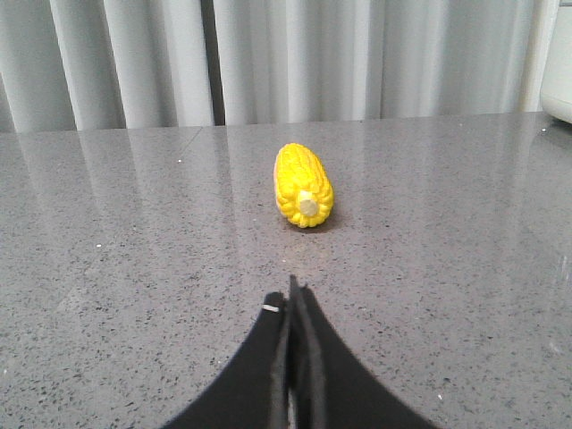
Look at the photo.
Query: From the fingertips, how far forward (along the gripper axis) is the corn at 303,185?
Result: approx. 24.4cm
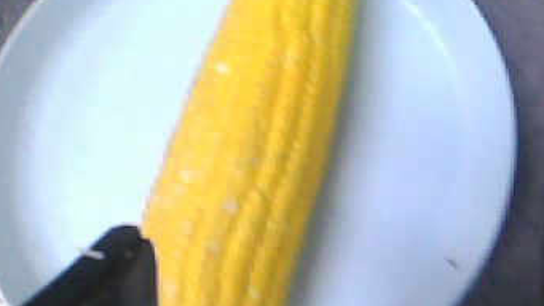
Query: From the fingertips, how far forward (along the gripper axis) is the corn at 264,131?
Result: approx. 11.5cm
